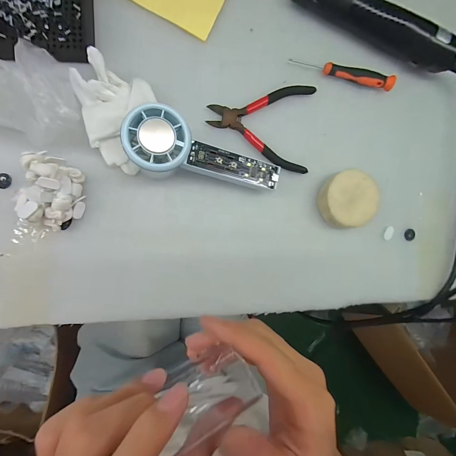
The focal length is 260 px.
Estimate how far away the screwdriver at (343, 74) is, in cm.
29.4
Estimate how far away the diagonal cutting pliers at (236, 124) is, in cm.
28.7
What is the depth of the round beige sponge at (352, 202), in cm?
29.3
